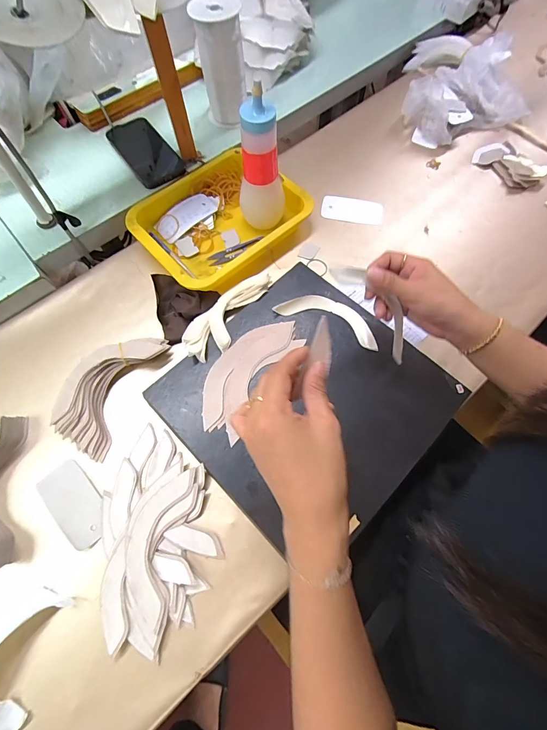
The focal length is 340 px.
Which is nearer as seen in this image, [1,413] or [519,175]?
[1,413]

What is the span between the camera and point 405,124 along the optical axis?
0.666m

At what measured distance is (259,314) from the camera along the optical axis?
1.617 ft

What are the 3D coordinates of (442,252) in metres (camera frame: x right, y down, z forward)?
(0.276, -0.183, 0.554)

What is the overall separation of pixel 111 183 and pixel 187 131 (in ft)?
0.515

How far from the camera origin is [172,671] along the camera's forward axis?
36.5 centimetres

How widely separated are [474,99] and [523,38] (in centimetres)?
35.1

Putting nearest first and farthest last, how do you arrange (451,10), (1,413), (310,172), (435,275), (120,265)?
(435,275), (1,413), (120,265), (310,172), (451,10)

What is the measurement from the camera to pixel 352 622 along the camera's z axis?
26.8 centimetres

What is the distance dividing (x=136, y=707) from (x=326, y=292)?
522mm

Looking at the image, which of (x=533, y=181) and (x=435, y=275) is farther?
(x=533, y=181)

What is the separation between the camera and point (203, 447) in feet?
1.395

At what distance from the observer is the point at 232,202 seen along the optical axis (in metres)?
0.590

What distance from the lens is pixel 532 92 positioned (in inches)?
26.52

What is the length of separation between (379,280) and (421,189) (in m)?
0.354

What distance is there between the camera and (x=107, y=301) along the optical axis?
0.529 meters

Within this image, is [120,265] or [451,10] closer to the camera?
[120,265]

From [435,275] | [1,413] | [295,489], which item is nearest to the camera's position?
[295,489]

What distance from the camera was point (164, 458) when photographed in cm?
43.2

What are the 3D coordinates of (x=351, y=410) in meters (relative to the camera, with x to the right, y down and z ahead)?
(0.102, 0.059, 0.445)

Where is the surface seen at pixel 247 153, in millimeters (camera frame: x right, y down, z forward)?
(-34, -279, 450)

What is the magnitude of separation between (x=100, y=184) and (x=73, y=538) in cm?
54.0

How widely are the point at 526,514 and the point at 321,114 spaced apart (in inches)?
30.34
